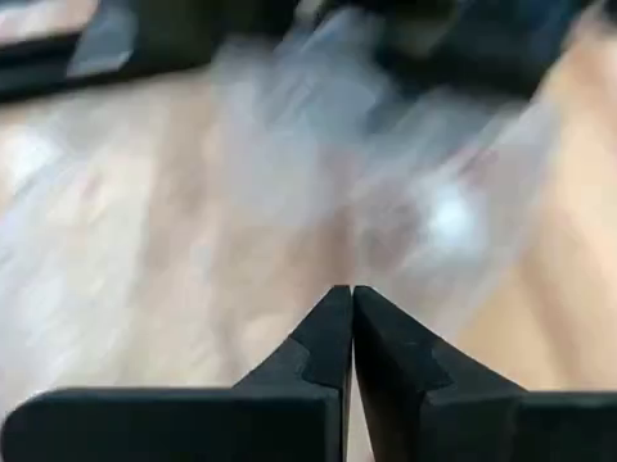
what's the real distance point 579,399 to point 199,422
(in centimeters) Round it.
~3 centimeters
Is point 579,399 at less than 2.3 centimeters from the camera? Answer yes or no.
no
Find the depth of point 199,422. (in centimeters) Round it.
~3 centimeters
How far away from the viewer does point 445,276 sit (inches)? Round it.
~9 inches
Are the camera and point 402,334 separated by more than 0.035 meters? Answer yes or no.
yes
